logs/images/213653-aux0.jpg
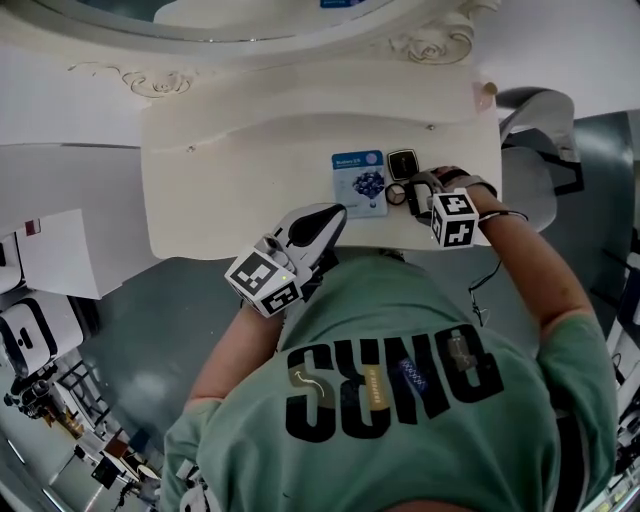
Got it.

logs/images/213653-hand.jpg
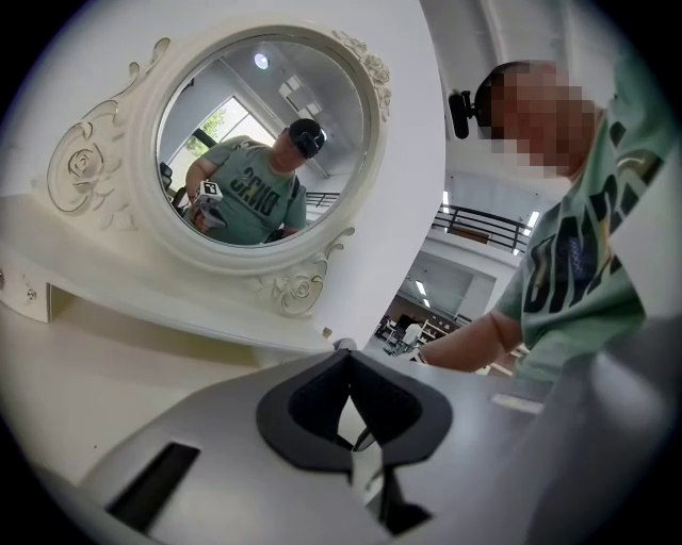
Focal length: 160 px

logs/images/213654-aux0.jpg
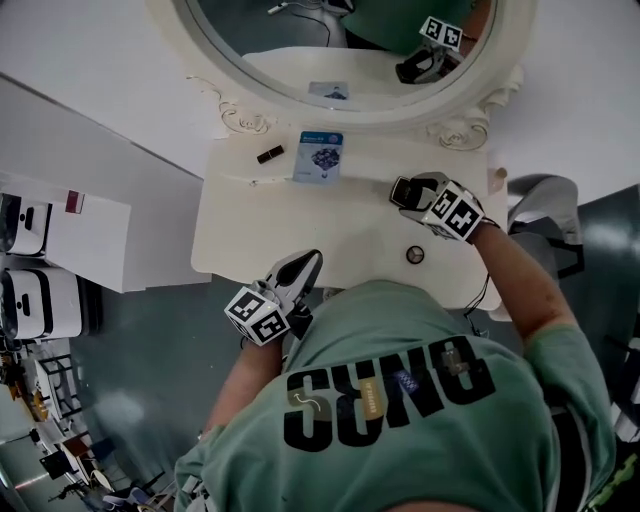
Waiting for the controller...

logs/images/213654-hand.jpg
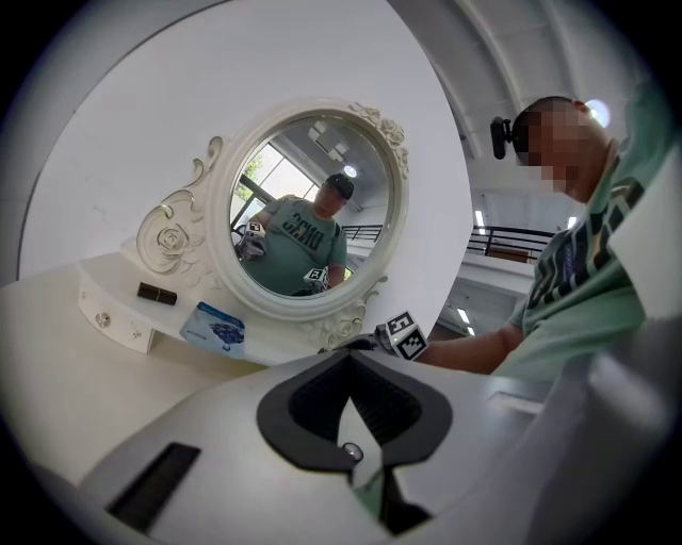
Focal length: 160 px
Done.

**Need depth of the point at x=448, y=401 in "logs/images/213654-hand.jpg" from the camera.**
roughly 47mm

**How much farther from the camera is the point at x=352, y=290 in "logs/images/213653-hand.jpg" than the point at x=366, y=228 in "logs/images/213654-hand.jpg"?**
110mm

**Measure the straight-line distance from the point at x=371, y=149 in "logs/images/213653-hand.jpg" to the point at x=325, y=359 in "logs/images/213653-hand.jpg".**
roughly 540mm

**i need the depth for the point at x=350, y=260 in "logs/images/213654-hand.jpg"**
roughly 520mm

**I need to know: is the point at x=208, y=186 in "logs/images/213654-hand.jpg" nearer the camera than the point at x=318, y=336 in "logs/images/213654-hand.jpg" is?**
yes

